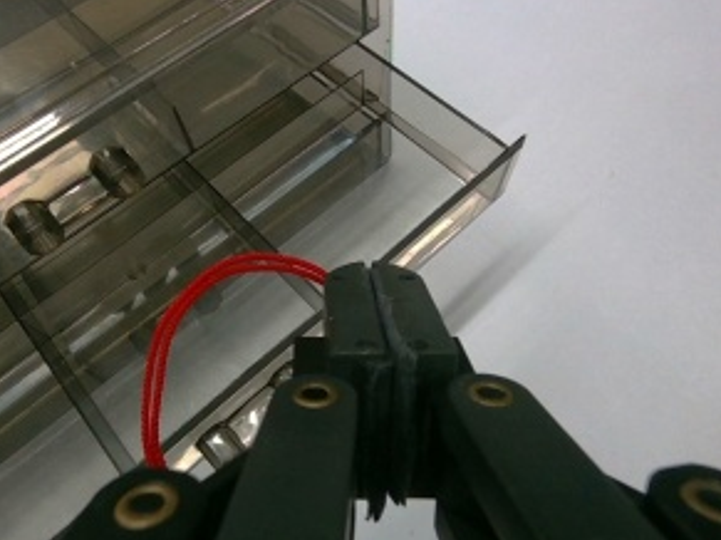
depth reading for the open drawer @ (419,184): 24.4 cm
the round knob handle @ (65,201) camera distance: 13.5 cm
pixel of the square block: Not found
